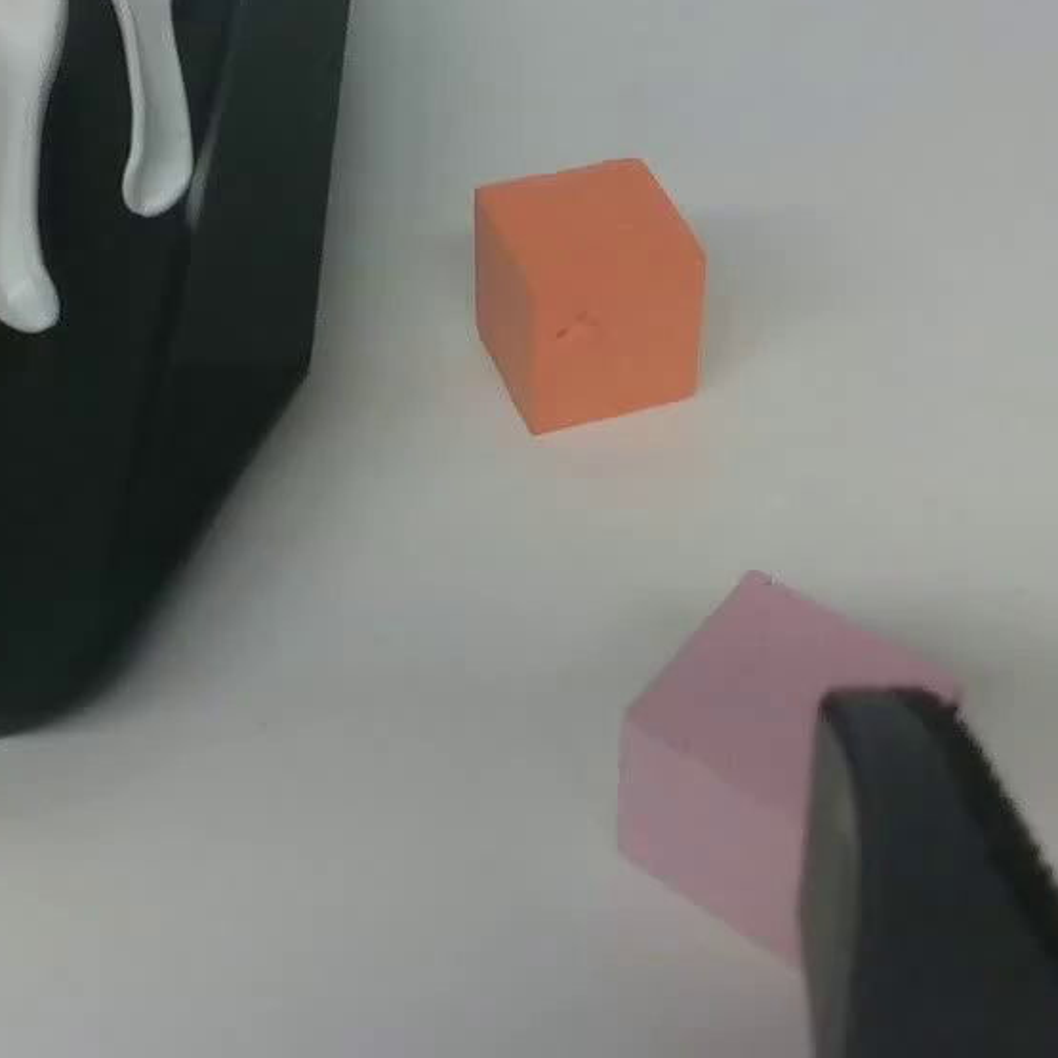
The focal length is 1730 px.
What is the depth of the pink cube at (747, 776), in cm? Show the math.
Actual size ~ 4.8 cm
Edges: (677, 892), (846, 617)
Size in the image = sqrt((846 - 677)**2 + (892 - 617)**2) = 323 px
Depth = focal length * actual size / size in the image = 1730 * 4.8 / 323 = 25.7 cm
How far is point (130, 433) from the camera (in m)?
0.331
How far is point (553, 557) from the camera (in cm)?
31.3
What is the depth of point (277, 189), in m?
0.341
